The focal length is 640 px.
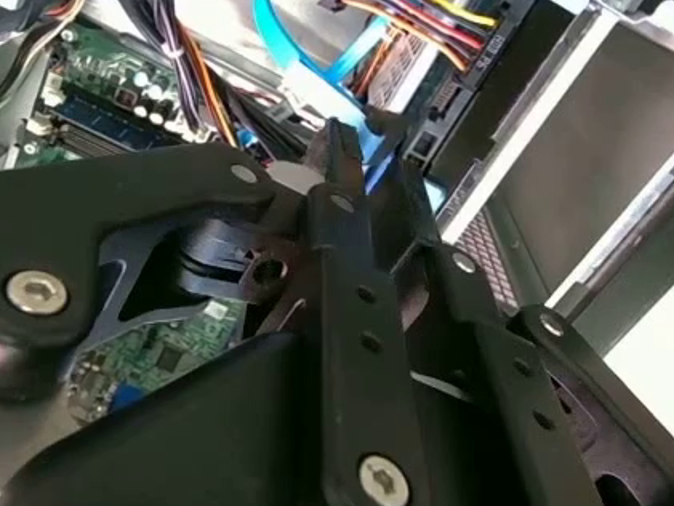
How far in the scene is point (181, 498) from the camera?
6.2cm

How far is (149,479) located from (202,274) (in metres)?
0.050

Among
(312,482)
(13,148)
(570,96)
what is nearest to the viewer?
(312,482)

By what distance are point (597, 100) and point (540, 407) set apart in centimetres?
24.0

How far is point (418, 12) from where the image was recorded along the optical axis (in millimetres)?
180

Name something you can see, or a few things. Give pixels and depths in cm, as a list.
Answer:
- point (349,154): 14.5 cm

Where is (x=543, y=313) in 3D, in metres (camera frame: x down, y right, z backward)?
(0.011, 0.040, -0.124)

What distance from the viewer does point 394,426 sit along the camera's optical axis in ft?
0.238

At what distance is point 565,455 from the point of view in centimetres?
8.2

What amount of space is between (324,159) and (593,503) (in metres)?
0.093

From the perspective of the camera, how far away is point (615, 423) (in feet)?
0.335

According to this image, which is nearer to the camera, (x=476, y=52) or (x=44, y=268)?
(x=44, y=268)

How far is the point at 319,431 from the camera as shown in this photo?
0.226 ft

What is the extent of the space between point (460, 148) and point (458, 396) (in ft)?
0.418

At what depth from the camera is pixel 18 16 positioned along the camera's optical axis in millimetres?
255

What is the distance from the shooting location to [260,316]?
114 mm

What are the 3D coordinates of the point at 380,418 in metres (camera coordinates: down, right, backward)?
(0.019, 0.005, -0.073)

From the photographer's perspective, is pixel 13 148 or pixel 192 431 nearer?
pixel 192 431
